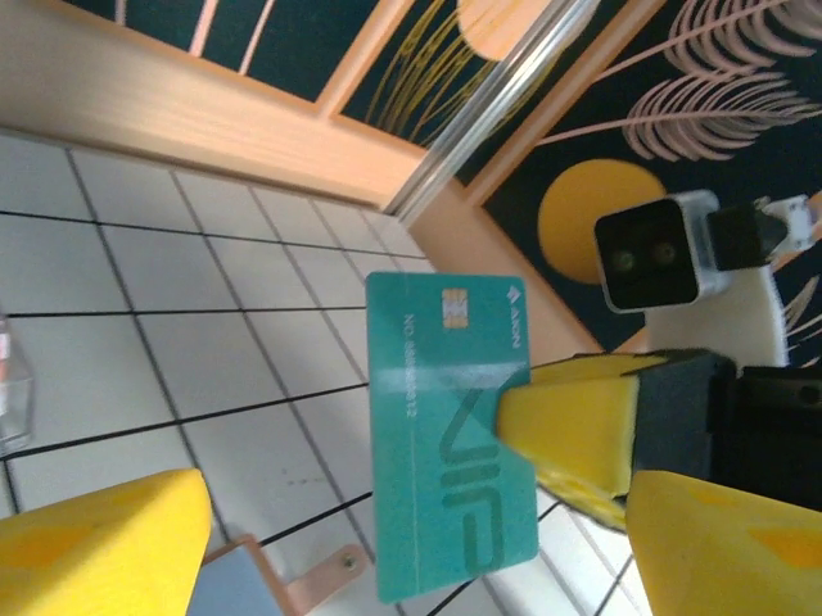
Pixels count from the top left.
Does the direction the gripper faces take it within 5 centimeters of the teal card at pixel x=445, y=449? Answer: yes
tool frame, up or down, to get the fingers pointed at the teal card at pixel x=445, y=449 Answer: down
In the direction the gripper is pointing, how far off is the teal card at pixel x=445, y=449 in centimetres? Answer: ~4.0 centimeters
